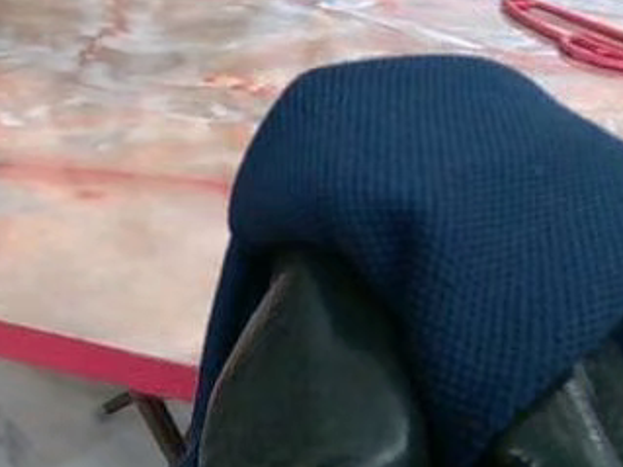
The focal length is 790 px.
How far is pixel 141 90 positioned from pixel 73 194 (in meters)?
0.14

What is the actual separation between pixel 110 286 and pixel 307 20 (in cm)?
43.4

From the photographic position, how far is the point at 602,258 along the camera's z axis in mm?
62

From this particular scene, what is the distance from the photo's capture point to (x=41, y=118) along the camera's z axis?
0.42 metres

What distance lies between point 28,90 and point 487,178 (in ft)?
1.43

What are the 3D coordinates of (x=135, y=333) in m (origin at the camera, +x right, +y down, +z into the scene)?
(-0.061, 0.034, 0.268)

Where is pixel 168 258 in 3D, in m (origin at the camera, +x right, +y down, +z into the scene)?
(-0.057, 0.010, 0.312)

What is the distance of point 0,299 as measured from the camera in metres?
0.28

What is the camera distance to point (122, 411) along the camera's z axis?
127.8cm

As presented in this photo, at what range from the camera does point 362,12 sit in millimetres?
719

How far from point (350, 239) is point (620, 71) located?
63.1cm

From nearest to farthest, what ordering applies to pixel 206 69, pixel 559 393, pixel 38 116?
1. pixel 559 393
2. pixel 38 116
3. pixel 206 69

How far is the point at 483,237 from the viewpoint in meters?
0.06

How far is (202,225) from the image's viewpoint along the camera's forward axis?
0.34 metres

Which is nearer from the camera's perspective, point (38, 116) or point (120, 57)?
point (38, 116)

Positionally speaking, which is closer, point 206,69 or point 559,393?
point 559,393

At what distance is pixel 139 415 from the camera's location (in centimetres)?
127.4

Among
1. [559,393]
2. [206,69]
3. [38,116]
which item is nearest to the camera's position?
[559,393]

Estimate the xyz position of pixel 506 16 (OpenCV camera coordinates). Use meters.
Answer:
(0.186, -0.208, 0.760)

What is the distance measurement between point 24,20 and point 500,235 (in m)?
0.59

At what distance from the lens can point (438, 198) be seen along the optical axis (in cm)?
6.5

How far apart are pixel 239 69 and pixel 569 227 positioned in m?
0.48

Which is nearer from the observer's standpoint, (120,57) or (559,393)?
(559,393)
